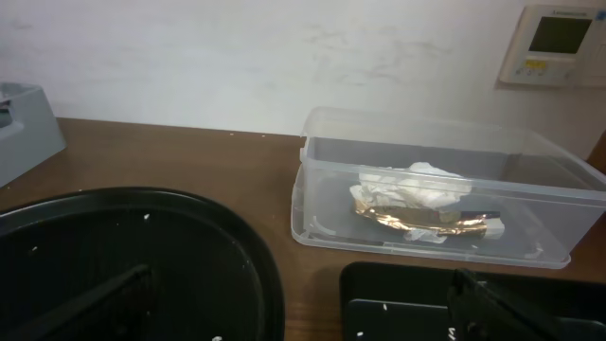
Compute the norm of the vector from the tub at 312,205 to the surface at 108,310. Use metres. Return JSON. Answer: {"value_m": 0.276}
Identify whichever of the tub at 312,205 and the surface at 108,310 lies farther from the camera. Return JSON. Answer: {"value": "tub at 312,205"}
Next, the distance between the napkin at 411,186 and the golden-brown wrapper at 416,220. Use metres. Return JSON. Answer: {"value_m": 0.064}
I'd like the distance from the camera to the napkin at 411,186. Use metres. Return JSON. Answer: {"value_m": 0.309}
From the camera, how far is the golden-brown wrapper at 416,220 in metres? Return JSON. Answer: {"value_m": 0.353}
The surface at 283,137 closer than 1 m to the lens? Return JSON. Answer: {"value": true}
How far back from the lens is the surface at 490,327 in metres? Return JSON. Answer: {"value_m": 0.075}
